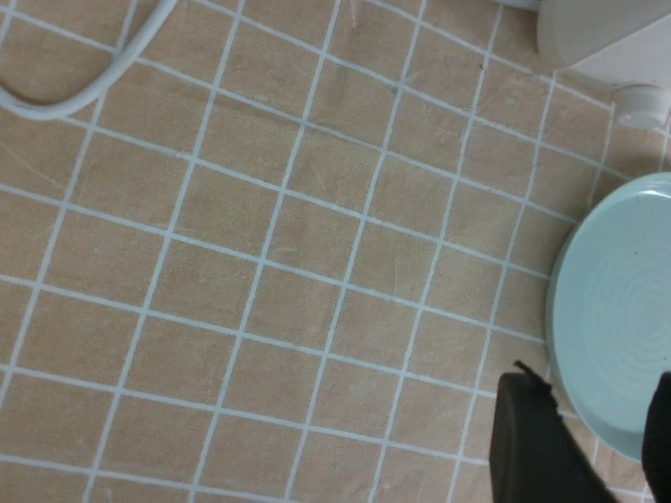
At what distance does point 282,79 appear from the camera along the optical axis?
34.2 centimetres

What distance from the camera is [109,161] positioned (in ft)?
1.03

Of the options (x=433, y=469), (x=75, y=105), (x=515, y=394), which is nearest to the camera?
(x=515, y=394)

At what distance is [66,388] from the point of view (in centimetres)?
30.3

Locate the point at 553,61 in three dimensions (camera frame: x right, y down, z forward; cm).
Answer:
(12.6, -11.0, 36.4)

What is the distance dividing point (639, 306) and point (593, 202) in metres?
0.08

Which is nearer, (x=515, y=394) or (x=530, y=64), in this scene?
(x=515, y=394)

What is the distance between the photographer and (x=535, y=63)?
39.3 cm

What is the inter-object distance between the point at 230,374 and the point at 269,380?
2.1 cm

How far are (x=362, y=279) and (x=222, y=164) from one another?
0.325 ft

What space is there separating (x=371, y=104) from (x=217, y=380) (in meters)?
0.17

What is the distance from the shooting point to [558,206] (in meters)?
0.40

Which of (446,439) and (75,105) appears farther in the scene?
(446,439)

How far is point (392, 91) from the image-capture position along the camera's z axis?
363mm

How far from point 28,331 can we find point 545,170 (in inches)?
12.00

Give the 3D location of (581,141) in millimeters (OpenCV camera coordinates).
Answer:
(159, -71, 405)

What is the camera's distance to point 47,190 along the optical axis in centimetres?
30.4

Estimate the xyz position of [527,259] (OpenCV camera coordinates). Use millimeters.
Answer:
(120, 5, 390)

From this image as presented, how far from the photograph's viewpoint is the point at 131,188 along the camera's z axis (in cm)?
31.6

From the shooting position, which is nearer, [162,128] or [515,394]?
[515,394]

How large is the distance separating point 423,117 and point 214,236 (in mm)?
141

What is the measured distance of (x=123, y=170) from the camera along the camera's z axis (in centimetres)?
31.5

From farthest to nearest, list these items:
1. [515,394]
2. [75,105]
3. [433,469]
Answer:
[433,469]
[75,105]
[515,394]
